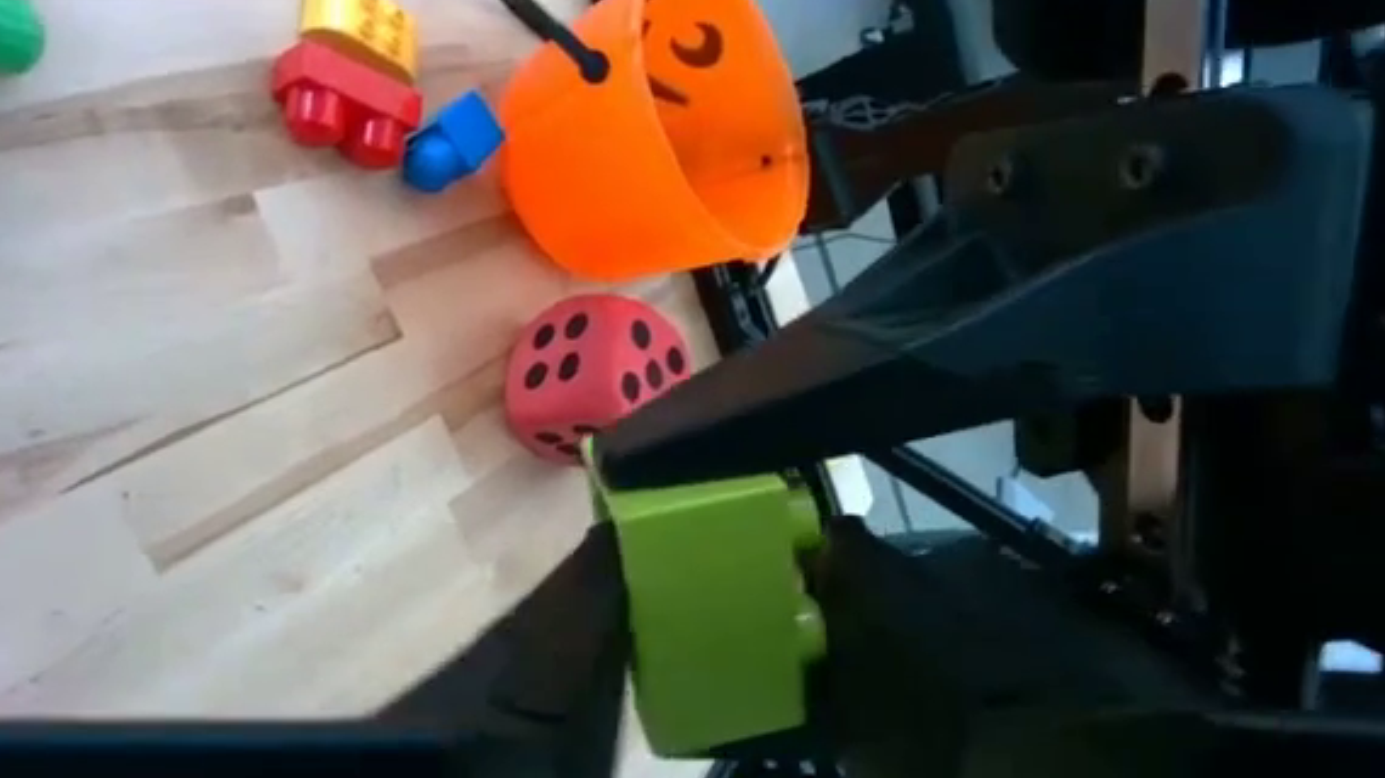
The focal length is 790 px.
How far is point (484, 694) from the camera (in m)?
0.061
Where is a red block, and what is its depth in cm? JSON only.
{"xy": [348, 108], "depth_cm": 37.7}
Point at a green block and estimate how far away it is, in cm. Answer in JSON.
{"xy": [715, 538], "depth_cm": 9.2}
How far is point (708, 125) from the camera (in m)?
0.537
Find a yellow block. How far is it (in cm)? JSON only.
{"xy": [358, 23], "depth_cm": 39.1}
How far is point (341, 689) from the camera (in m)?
0.355
